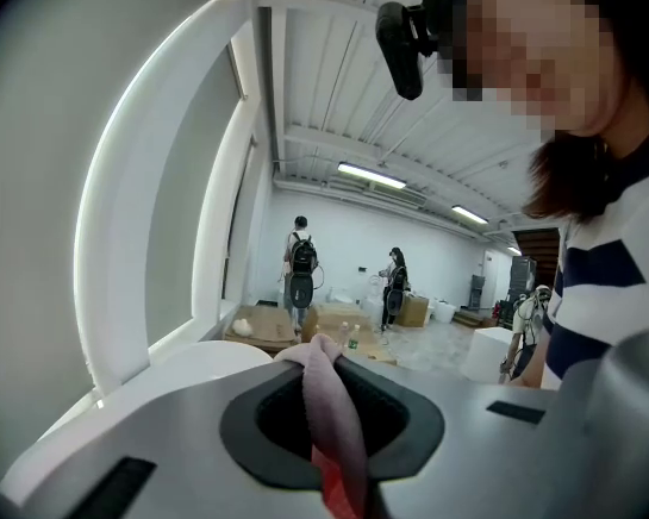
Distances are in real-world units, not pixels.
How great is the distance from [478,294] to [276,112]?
6473 millimetres

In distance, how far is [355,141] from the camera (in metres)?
2.335

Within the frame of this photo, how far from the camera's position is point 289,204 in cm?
366.1

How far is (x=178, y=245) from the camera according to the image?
3.313 ft

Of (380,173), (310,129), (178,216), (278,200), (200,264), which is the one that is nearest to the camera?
(178,216)

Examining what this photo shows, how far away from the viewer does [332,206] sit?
12.569ft

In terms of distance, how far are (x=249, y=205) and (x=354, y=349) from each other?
206.3 centimetres

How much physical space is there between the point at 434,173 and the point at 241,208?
3040 mm

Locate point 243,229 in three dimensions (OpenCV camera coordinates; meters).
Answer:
(-1.037, -0.396, 2.181)

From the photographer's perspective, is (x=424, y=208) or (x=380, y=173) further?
(x=424, y=208)

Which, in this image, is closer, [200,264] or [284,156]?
[200,264]

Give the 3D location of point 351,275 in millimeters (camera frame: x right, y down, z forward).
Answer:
(607, 356, 3929)

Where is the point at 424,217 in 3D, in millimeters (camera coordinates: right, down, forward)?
(2326, -1007, 3825)

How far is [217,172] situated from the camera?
1312 millimetres

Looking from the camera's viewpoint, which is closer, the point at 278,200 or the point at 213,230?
the point at 213,230

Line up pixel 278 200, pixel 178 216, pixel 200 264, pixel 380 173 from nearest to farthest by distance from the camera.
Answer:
pixel 178 216 → pixel 200 264 → pixel 380 173 → pixel 278 200

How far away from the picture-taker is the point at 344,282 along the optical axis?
3.897m

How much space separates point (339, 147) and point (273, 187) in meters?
1.775

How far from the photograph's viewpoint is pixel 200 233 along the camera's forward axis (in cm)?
129.7

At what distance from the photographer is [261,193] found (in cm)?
250.3

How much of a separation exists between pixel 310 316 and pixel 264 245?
2.368 metres

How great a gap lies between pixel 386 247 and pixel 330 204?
161.9 centimetres

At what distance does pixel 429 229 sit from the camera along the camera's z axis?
4236mm
